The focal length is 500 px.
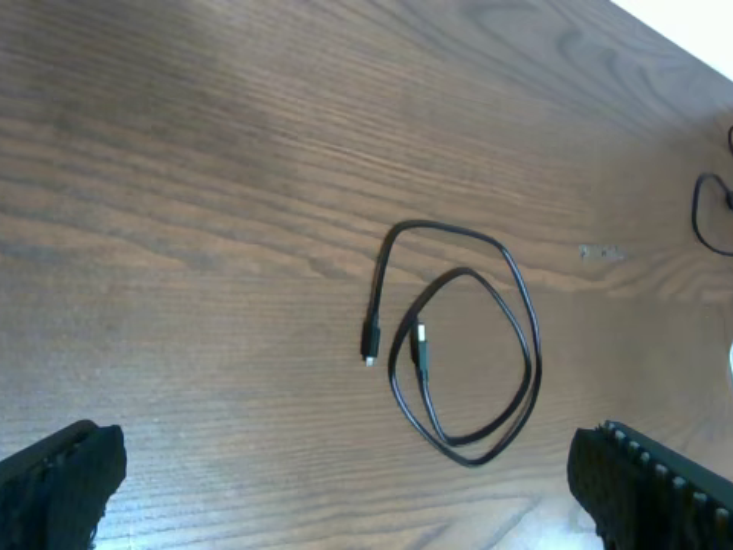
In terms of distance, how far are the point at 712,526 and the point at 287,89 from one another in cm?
32.0

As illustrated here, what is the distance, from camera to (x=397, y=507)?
35.0 centimetres

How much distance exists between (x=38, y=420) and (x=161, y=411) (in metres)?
0.057

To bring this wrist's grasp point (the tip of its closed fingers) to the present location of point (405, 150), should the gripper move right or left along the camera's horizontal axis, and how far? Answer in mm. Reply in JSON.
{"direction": "right", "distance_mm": 34}

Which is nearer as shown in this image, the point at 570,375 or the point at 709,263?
the point at 570,375

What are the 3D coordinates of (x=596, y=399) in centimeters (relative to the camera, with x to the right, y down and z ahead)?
(22.9, 12.4, 50.1)

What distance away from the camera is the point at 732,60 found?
74.6 centimetres

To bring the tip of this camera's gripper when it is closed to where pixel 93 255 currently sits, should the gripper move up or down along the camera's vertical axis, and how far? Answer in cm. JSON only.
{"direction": "up", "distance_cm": 4.4}

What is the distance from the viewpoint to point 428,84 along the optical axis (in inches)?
15.95

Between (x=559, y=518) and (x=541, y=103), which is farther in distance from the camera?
(x=541, y=103)

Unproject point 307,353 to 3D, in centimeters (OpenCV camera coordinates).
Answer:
(-3.8, 5.1, 32.0)

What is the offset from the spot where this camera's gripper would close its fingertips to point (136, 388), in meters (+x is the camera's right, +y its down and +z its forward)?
(-0.118, 0.027, 0.164)

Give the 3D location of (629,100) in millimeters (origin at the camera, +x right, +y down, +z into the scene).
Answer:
(314, -209, 600)

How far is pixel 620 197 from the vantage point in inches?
22.24

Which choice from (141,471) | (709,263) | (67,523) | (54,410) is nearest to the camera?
(67,523)

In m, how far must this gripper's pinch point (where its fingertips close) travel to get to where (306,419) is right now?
0.230

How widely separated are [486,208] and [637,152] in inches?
11.39

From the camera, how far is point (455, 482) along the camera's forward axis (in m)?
0.383

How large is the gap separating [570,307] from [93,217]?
0.419m

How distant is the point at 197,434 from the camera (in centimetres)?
27.5

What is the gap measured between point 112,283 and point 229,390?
8.9 centimetres

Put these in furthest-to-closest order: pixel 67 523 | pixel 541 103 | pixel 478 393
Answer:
pixel 541 103, pixel 478 393, pixel 67 523

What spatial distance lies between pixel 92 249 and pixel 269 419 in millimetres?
140

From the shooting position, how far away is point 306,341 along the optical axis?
1.050 ft

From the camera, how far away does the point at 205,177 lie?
0.954ft

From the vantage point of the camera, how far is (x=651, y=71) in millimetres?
638

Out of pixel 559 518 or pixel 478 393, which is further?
pixel 559 518
